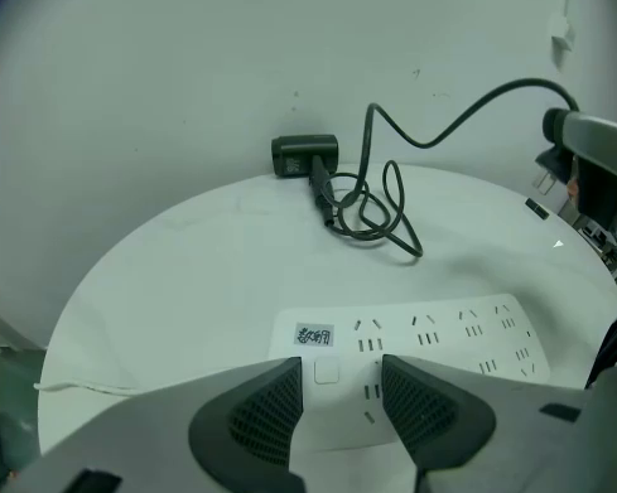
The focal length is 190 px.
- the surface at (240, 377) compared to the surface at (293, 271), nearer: the surface at (240, 377)
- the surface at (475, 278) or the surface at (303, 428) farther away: the surface at (475, 278)
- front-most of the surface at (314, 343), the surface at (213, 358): the surface at (314, 343)
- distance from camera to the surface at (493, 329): 9.7 centimetres
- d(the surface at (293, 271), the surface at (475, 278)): 20.4 centimetres
